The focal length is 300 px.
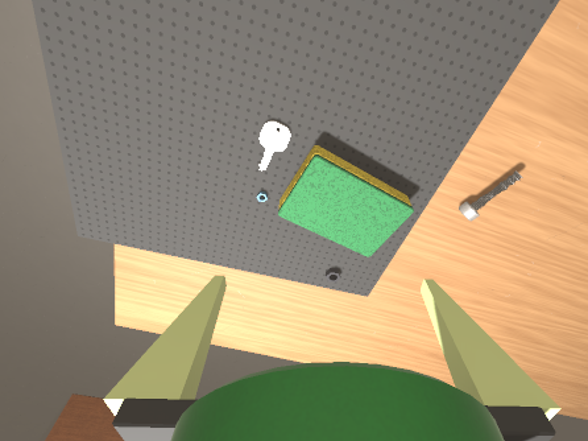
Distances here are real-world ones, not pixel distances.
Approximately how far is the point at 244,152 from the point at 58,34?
16.0 cm

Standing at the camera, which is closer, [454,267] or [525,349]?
[454,267]

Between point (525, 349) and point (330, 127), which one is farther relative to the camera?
point (525, 349)

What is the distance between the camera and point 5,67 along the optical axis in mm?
998

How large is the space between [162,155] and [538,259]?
0.436 meters

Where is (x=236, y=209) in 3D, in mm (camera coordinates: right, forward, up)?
(-61, 327, 12)

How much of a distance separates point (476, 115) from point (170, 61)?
0.258 metres

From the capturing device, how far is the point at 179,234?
351 millimetres

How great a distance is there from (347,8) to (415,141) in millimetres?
122

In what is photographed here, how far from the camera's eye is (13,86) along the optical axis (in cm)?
103.1

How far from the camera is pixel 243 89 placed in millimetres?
254

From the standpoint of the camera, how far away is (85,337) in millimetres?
1908

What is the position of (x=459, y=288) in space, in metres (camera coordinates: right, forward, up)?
(0.216, 0.390, -0.089)

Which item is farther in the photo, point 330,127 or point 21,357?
point 21,357

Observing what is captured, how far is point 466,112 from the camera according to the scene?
25.6 cm

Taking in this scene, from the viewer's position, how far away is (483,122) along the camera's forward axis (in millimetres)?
261

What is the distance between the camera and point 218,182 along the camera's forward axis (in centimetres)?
30.9
